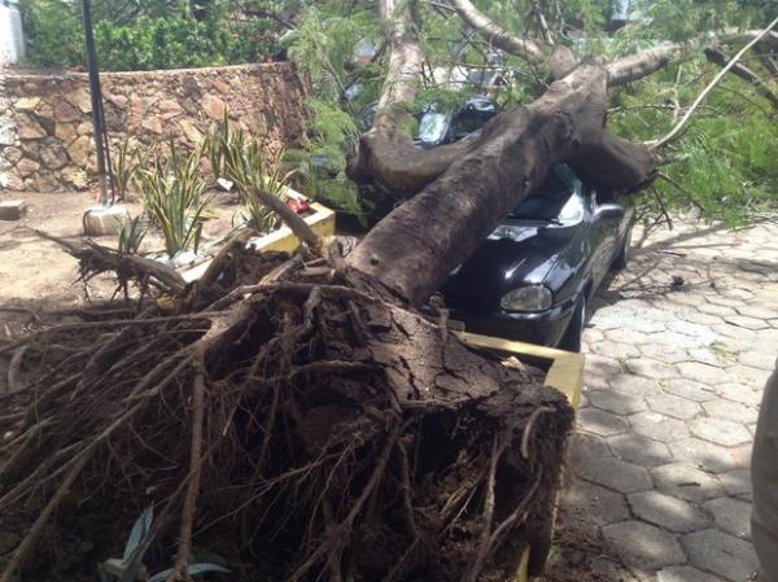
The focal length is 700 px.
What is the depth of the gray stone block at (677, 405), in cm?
458.6
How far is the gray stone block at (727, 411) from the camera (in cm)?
451.2
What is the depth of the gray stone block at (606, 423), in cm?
439.8
